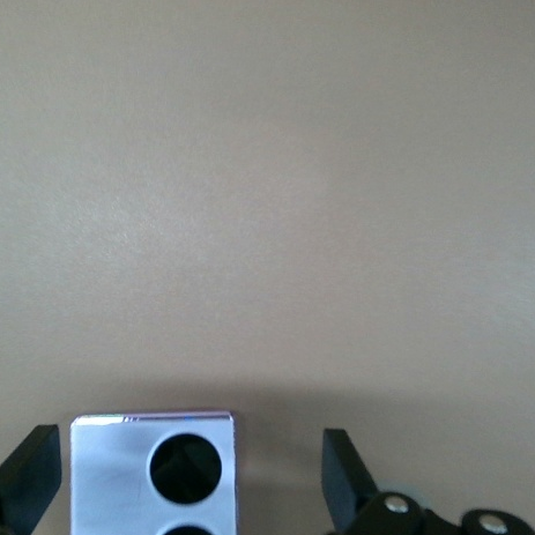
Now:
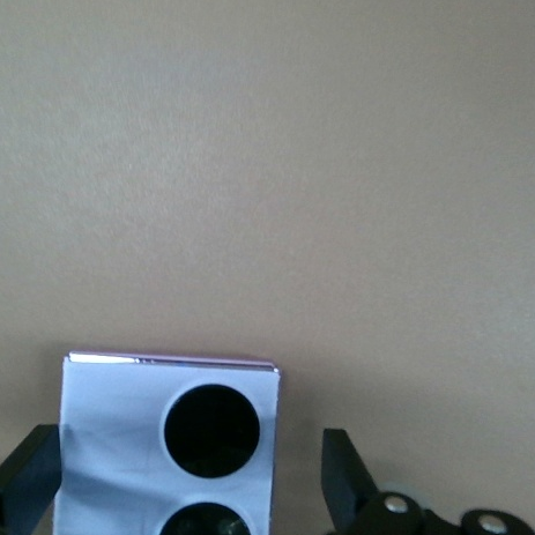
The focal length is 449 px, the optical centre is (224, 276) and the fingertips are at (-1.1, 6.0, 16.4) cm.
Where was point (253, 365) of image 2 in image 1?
[214, 416]
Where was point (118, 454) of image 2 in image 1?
[116, 493]
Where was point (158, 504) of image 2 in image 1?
[149, 529]
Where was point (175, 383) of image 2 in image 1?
[155, 434]
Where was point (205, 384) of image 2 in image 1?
[177, 433]
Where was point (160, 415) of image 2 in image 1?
[146, 459]
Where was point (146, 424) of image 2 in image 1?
[136, 467]
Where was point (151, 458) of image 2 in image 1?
[141, 494]
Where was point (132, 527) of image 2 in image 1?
out of view
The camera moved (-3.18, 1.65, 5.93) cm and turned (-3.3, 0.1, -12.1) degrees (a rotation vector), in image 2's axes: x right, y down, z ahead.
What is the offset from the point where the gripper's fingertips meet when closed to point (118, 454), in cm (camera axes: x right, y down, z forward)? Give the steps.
Same point in image 1: (116, 493)
Lens distortion: small
With the camera's turn undone = (116, 493) rotated by (3.3, -0.1, 12.1) degrees = (78, 436)
Parallax in x = 78 - 118 = -40 px
Pixels from centre = 78 - 224 = -146 px
Depth = (focal length · move right - pixels from centre · move ahead) / parallax = (449 · (-3.18) - (-146) · 5.93) / (-40) = (-1427.82 - (-865.78)) / (-40) = -562.04 / (-40) = 14.1 cm
Right of the camera = (x - centre x) · depth / focal length = (118 - 224) · 14.1 / 449 = -3.3 cm
Down from the camera = (y - centre y) · depth / focal length = (454 - 276) · 14.1 / 449 = 5.6 cm
Offset = (right, down, depth) - fingertips = (-3.3, 5.6, 14.1) - (-1.1, 6.0, 16.4) = (-2.2, -0.4, -2.3) cm
Is that point where the fingertips would close? maybe
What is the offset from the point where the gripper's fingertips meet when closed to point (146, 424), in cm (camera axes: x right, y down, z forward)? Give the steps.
Same point in image 1: (136, 467)
Lens distortion: small
With the camera's turn undone = (136, 467) rotated by (3.3, -0.1, 12.1) degrees = (102, 415)
Parallax in x = 102 - 146 = -44 px
Pixels from centre = 102 - 224 = -122 px
Depth = (focal length · move right - pixels from centre · move ahead) / parallax = (449 · (-3.18) - (-122) · 5.93) / (-44) = (-1427.82 - (-723.46)) / (-44) = -704.36 / (-44) = 16.0 cm
Right of the camera = (x - centre x) · depth / focal length = (146 - 224) · 16.0 / 449 = -2.8 cm
Down from the camera = (y - centre y) · depth / focal length = (424 - 276) · 16.0 / 449 = 5.3 cm
Offset = (right, down, depth) - fingertips = (-2.8, 5.3, 16.0) - (-1.1, 6.0, 16.4) = (-1.7, -0.7, -0.4) cm
Is that point where the fingertips would close? yes
